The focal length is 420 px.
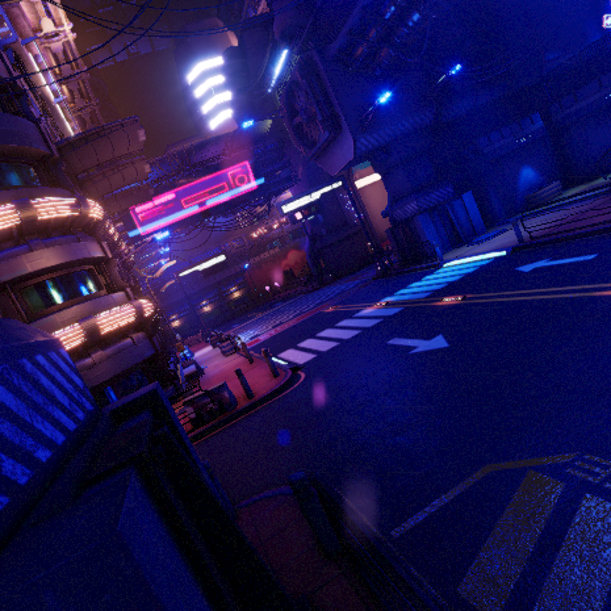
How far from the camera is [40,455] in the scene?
8.79ft

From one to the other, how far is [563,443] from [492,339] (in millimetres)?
4594

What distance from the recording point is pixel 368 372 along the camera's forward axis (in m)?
11.3

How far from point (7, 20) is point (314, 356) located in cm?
1924

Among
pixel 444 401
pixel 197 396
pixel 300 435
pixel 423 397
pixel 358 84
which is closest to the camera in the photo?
pixel 444 401

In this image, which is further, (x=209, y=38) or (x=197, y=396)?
(x=209, y=38)

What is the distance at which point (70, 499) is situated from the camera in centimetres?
252

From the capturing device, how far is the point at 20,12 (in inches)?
733

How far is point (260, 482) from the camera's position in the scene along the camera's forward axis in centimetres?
786

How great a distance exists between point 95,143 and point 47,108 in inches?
172

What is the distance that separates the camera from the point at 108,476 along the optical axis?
2.76 metres

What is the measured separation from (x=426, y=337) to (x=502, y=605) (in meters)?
8.78

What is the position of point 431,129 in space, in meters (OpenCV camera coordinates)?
(8.00, -11.10, 27.60)

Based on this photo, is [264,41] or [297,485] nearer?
[297,485]

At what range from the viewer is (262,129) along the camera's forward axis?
40.0 metres

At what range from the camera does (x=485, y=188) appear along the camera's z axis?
86.9 feet

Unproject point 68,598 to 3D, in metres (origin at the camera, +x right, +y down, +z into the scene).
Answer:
(-0.85, 1.05, 1.43)

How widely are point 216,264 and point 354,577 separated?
1483 inches

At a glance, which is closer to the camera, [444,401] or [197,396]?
[444,401]

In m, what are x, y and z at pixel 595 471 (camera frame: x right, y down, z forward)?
(3.23, 1.86, 4.66)

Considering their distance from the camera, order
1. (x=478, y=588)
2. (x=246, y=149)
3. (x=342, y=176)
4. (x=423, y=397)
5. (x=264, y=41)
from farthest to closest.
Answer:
(x=264, y=41)
(x=246, y=149)
(x=342, y=176)
(x=423, y=397)
(x=478, y=588)

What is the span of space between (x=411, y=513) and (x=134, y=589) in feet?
15.0

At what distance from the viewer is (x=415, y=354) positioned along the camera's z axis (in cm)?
1106
